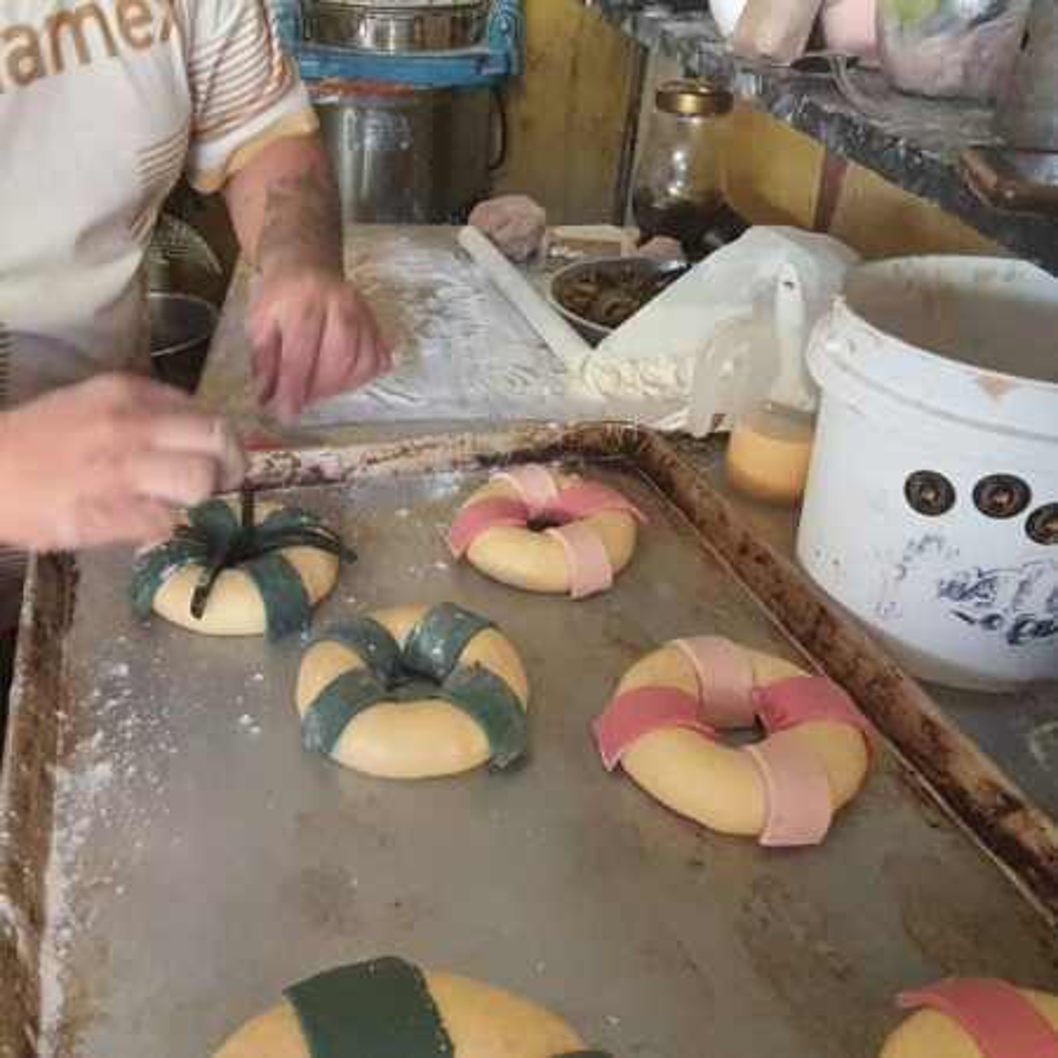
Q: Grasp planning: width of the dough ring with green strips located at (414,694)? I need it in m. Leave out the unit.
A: 0.16
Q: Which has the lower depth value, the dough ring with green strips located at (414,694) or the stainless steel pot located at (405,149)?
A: dough ring with green strips
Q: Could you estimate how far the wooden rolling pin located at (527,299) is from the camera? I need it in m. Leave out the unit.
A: 1.87
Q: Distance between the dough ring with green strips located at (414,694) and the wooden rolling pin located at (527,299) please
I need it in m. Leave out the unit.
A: 0.63
